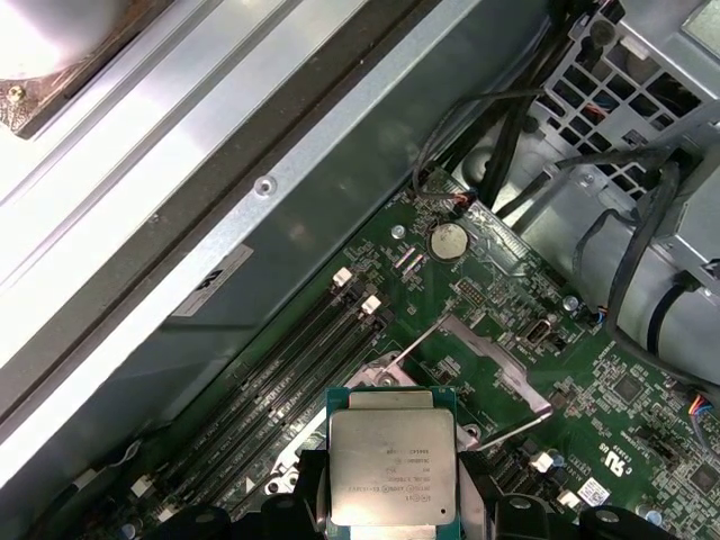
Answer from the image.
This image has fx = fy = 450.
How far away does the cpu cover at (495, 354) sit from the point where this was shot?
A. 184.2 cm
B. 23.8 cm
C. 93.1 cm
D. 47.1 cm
B.
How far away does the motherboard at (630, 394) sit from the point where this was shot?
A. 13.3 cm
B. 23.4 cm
B.
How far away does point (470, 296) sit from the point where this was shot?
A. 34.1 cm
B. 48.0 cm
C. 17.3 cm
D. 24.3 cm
D.
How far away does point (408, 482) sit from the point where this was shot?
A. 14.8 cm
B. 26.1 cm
A.
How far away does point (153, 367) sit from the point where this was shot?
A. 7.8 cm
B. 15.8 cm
B.
